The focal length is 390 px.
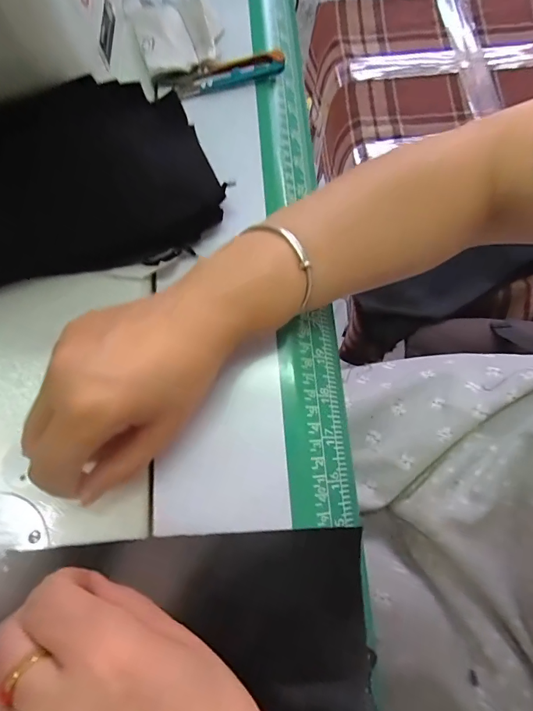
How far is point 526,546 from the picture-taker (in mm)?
295

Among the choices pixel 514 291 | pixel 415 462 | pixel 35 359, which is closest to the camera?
pixel 35 359

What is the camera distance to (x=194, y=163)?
0.837 ft

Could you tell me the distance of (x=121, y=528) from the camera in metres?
0.213

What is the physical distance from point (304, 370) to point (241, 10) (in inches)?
12.73

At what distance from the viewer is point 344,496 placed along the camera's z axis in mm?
229

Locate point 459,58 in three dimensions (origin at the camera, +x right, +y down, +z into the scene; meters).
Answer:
(0.351, -0.540, 0.701)

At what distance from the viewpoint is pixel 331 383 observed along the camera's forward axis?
24.8cm

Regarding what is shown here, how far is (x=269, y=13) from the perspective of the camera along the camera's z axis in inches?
12.84

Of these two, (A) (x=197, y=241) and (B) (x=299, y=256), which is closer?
(B) (x=299, y=256)

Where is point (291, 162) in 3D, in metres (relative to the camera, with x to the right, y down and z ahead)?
(0.019, -0.143, 0.285)

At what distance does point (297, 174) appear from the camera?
284 millimetres

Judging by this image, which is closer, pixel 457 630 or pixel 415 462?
pixel 457 630

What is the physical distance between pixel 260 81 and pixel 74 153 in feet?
0.514

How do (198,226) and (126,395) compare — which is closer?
(126,395)

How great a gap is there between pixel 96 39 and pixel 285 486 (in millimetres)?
321

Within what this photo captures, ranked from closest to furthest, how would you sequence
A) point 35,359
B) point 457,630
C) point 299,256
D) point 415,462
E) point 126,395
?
1. point 126,395
2. point 299,256
3. point 35,359
4. point 457,630
5. point 415,462

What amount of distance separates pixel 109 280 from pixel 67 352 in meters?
0.093

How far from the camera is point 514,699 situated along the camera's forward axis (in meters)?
0.266

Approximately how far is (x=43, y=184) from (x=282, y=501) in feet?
0.775

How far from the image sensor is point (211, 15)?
32.5 cm

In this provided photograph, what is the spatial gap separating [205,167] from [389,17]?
86.0 cm

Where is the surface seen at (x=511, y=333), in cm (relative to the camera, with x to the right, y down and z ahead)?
(31.6, -2.9, 49.5)
